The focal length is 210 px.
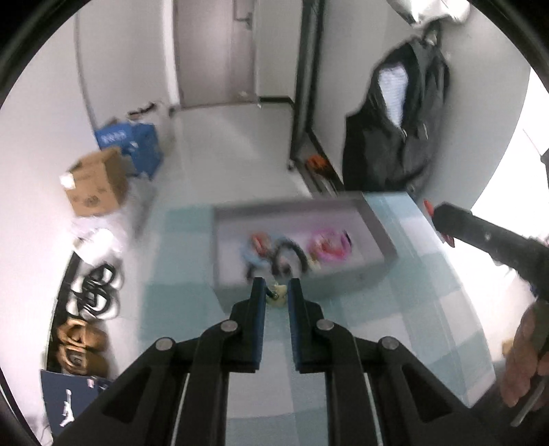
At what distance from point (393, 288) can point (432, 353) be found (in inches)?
4.00

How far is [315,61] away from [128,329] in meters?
1.633

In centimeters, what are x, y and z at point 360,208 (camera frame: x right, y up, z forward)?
(10.6, 3.2, 24.9)

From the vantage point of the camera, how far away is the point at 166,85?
157.1 cm

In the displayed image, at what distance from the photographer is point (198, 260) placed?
0.796 feet

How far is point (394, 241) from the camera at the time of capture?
0.276 metres

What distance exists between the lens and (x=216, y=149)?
1.257 metres

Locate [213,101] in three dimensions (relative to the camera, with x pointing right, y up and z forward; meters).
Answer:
(-0.675, 1.454, 1.919)

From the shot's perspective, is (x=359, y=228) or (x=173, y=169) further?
(x=173, y=169)

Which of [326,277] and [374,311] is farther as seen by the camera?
[374,311]

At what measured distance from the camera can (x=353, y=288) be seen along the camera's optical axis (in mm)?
213

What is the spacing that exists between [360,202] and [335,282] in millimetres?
114

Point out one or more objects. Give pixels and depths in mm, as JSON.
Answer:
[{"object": "grey box", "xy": [373, 226], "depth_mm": 226}]

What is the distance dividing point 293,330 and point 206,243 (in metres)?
0.208

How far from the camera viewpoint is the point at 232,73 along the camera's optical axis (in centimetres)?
169.6

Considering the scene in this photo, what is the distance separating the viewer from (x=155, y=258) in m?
0.238

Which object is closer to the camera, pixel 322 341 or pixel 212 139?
pixel 322 341

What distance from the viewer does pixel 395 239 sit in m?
0.278
